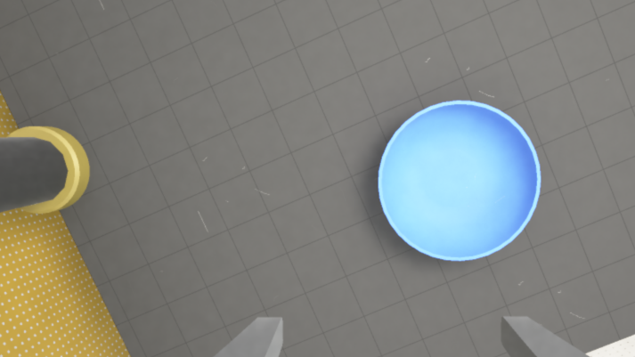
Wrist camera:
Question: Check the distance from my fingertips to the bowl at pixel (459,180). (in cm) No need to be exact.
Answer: 35 cm.

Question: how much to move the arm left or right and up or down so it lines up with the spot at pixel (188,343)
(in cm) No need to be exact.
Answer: 19 cm left and 17 cm down.

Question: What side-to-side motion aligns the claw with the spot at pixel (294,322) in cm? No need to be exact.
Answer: 8 cm left.

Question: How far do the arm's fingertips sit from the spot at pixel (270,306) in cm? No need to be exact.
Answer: 38 cm.

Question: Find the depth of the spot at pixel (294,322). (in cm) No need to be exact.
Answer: 48 cm.

